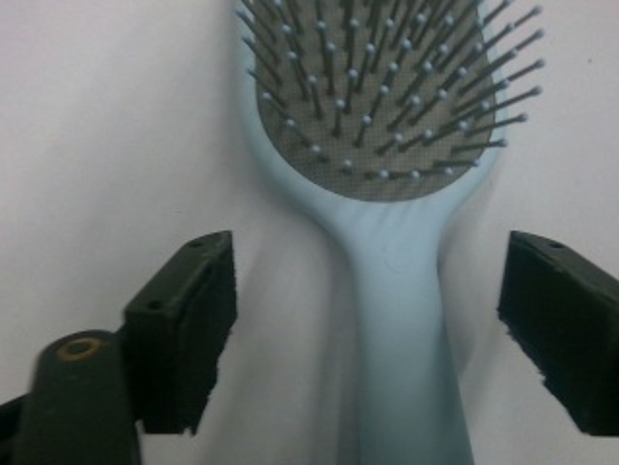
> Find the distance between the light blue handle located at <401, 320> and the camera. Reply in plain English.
The estimated depth of the light blue handle located at <401, 320> from the camera is 9.7 cm.
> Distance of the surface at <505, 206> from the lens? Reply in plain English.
The distance between the lens and the surface at <505, 206> is 12.0 cm.
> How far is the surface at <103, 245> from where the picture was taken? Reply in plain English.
The surface at <103, 245> lies at roughly 11.6 cm from the camera.
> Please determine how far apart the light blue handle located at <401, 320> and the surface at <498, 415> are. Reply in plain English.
The estimated distance from the surface at <498, 415> to the light blue handle located at <401, 320> is 4.1 cm.
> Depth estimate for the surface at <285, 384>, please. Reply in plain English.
Relative to the camera, the surface at <285, 384> sits at a depth of 10.9 cm.
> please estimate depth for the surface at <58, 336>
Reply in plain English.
The range from the camera to the surface at <58, 336> is 11.1 cm.
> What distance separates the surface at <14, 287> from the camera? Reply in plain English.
The surface at <14, 287> appears at a camera distance of 11.3 cm.
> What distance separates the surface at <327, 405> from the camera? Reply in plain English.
In camera coordinates, the surface at <327, 405> has a depth of 10.8 cm.
